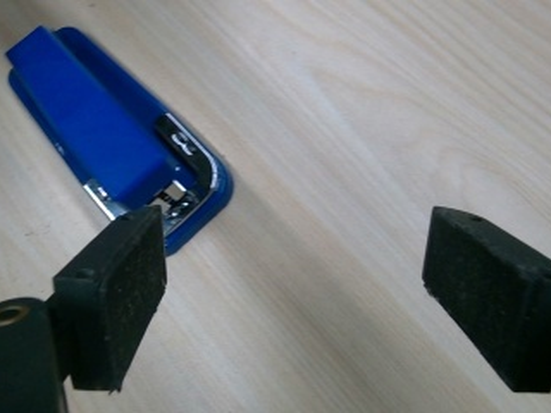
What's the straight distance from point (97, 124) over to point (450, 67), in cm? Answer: 17
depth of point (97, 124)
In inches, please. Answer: 5
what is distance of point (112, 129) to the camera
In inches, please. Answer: 5
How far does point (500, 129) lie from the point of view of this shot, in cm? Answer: 18
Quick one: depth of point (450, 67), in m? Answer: 0.19
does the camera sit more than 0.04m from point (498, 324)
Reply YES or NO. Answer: YES
